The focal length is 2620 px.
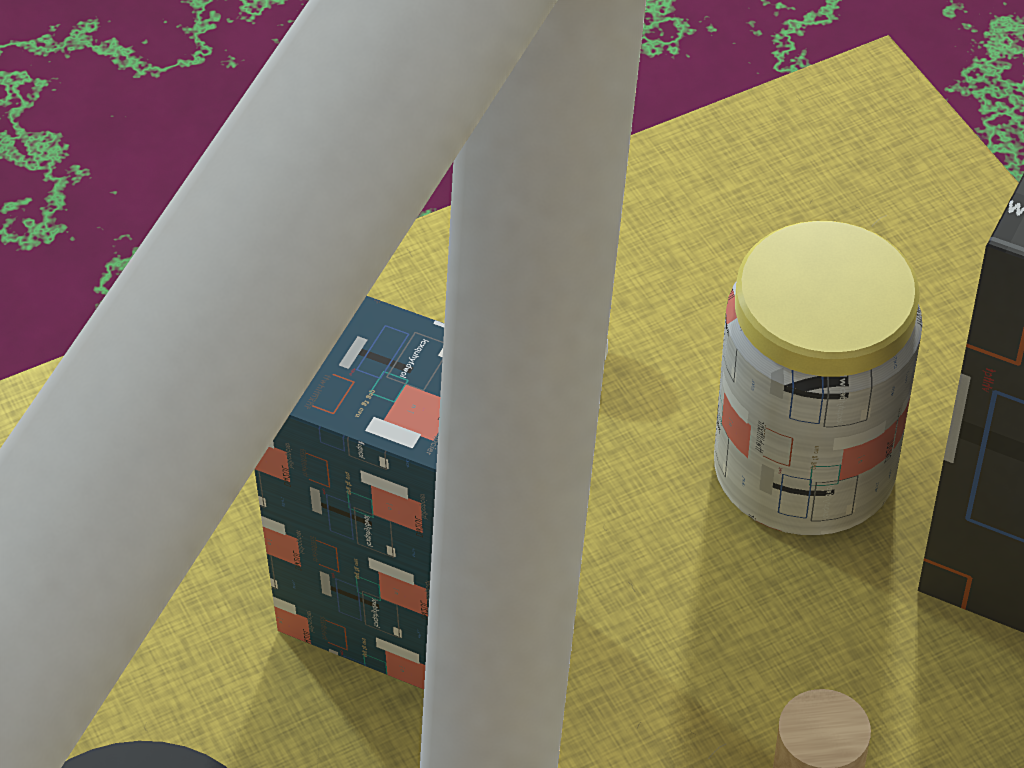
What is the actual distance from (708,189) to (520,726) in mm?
590

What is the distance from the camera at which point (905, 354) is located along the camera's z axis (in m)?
1.060

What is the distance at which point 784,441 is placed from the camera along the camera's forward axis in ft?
3.546

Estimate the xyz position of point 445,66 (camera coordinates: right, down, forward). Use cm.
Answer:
(-1.2, -5.9, 48.9)

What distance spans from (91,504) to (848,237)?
26.21 inches

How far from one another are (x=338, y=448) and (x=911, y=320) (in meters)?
0.242

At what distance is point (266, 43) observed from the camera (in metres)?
2.323

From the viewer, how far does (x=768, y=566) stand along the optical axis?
1.125m

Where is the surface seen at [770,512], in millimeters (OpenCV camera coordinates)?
(111, 55, 1122)

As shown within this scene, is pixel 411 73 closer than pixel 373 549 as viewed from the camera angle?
Yes

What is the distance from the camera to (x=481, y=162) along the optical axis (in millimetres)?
579

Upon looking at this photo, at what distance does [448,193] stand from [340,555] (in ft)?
3.918

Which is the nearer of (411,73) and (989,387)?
(411,73)

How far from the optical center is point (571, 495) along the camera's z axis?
25.69 inches

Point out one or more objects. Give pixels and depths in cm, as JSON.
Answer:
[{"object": "jar", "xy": [816, 377], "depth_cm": 105.0}]

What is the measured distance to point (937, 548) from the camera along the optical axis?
108.7 cm

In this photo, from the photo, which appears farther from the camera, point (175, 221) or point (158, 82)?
point (158, 82)

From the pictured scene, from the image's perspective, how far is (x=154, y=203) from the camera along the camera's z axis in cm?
220.4
